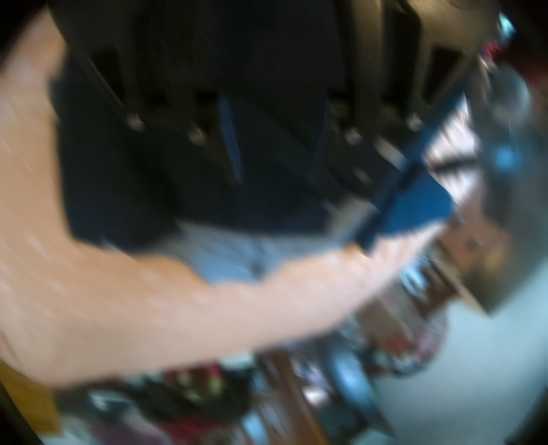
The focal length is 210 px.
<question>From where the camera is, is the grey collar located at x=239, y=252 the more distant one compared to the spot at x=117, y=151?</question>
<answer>yes</answer>
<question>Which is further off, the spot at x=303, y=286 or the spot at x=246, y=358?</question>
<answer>the spot at x=246, y=358</answer>
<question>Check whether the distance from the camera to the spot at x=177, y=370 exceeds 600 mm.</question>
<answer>yes</answer>
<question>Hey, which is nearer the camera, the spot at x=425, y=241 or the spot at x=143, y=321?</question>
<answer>the spot at x=143, y=321</answer>
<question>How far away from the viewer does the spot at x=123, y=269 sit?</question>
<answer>285 mm</answer>
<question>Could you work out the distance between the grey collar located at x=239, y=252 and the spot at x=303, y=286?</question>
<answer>306 mm</answer>
